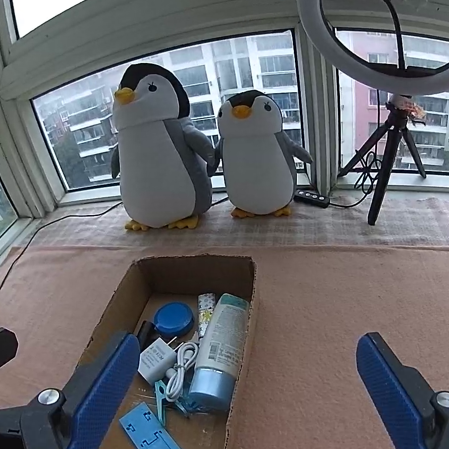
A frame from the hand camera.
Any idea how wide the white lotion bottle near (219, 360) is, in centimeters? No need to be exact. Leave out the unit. 4
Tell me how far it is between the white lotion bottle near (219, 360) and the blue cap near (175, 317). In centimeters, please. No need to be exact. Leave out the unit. 10
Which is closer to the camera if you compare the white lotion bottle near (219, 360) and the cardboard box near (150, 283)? white lotion bottle
